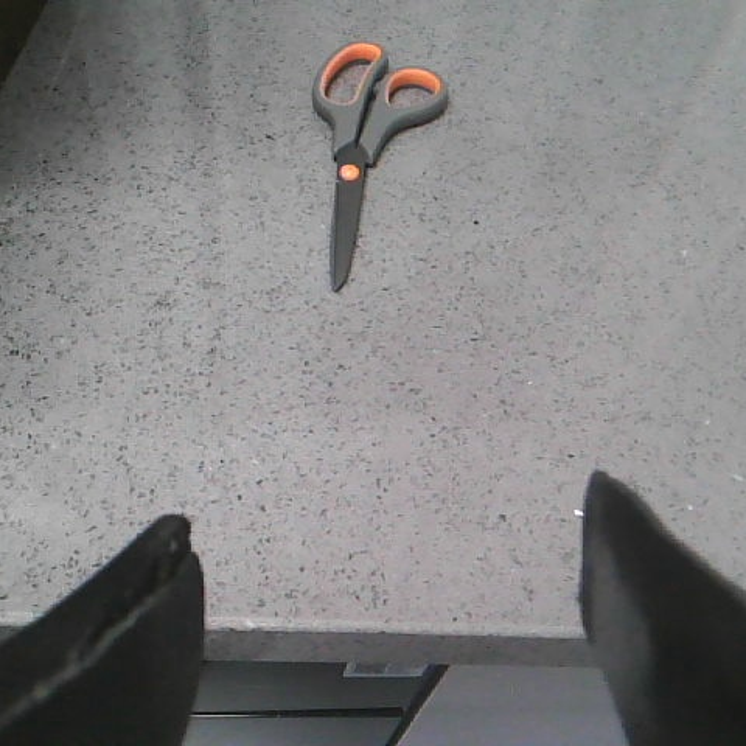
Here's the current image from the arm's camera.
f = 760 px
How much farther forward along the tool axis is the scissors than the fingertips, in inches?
About 14.4 inches
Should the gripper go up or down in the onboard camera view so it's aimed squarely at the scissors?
Up
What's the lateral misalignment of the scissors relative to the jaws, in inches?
0.6 inches to the left
